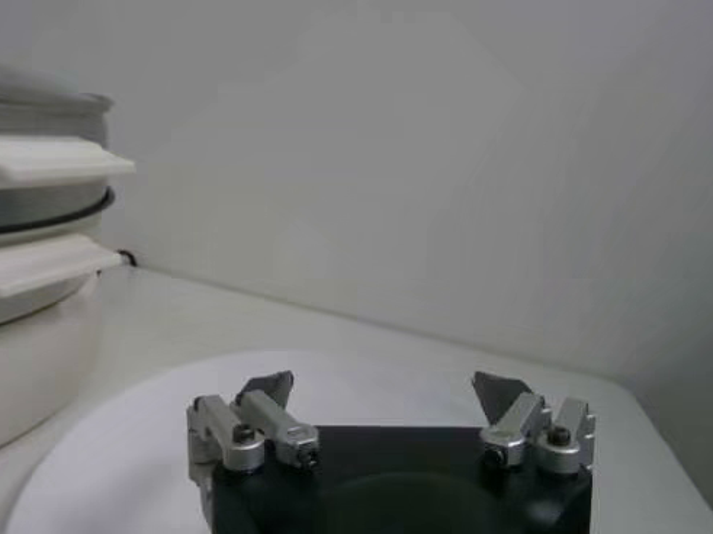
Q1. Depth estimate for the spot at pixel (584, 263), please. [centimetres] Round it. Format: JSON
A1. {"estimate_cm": 52}

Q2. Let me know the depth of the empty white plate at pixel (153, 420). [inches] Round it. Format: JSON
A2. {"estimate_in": 13}

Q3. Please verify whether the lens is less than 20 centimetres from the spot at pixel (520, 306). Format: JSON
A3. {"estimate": false}

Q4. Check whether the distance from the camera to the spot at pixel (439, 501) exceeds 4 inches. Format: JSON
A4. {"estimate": true}

